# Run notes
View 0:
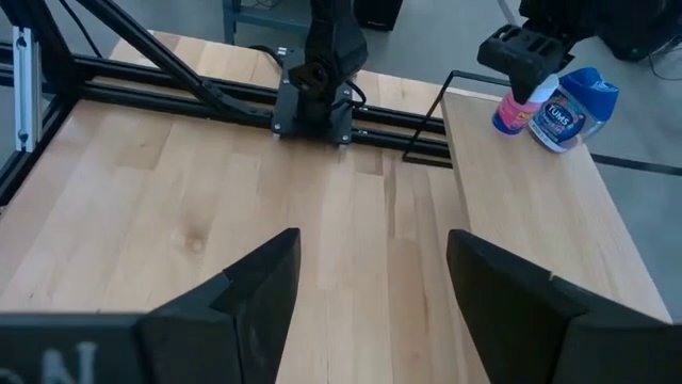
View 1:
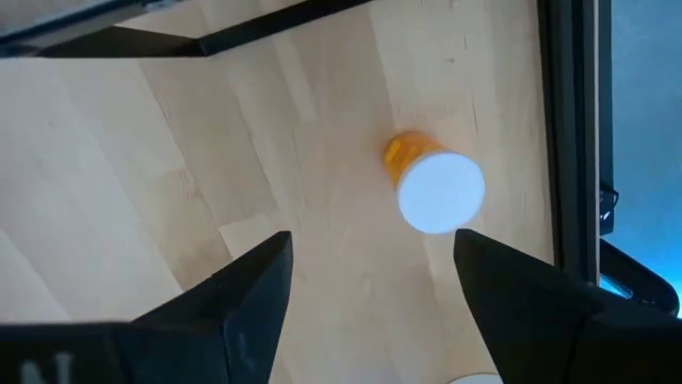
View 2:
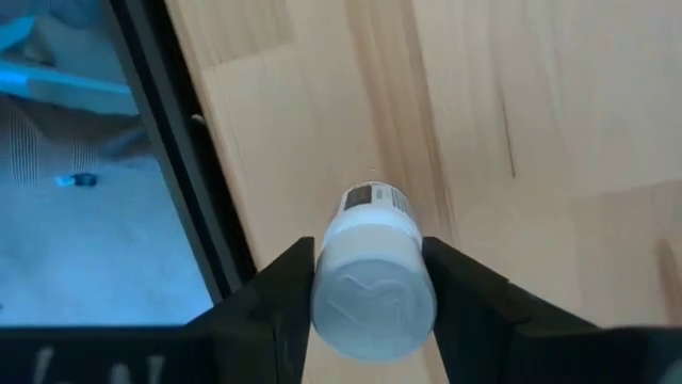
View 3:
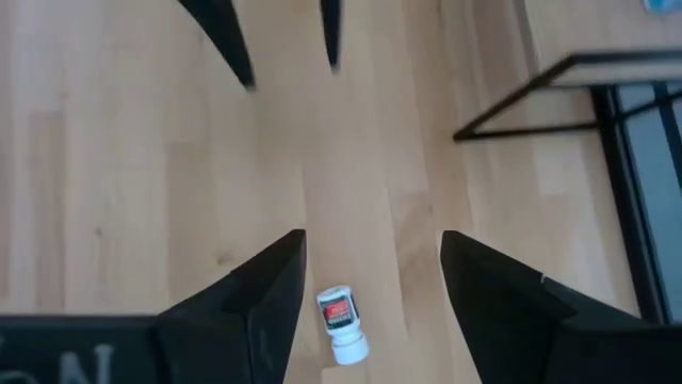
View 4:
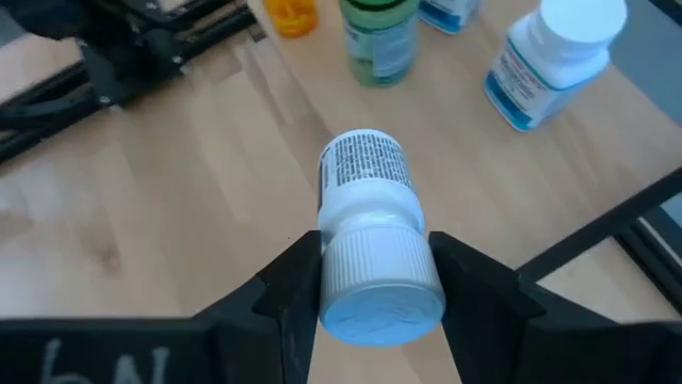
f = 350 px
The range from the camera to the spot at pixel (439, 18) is 25.7 cm.
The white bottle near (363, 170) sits 10.5 cm from the camera.
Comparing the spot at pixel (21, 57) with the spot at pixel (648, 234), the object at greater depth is the spot at pixel (21, 57).
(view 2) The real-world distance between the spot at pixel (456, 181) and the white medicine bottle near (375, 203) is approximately 4.8 cm.
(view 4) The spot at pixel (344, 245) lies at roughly 8.6 cm from the camera.
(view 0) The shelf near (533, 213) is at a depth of 37.2 cm.
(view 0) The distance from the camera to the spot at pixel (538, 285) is 6.8 cm.
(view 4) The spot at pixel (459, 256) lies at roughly 8.3 cm from the camera.
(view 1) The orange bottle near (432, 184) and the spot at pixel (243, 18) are 14.0 cm apart.
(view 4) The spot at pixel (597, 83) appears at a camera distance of 23.6 cm.
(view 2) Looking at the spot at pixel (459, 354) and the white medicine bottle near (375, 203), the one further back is the white medicine bottle near (375, 203).
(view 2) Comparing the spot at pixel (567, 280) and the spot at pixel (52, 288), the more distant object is the spot at pixel (52, 288).
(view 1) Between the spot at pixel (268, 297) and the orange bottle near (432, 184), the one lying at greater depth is the orange bottle near (432, 184).
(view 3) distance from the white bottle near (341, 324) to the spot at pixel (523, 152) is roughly 29.6 cm
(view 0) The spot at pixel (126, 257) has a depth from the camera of 40.6 cm.
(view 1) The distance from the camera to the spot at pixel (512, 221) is 24.6 cm.
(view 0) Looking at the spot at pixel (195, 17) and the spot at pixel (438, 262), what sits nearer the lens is the spot at pixel (438, 262).
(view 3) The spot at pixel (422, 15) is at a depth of 42.4 cm.
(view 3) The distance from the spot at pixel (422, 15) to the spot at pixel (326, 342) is 39.6 cm.
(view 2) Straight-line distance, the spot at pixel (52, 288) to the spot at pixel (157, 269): 39.9 cm.
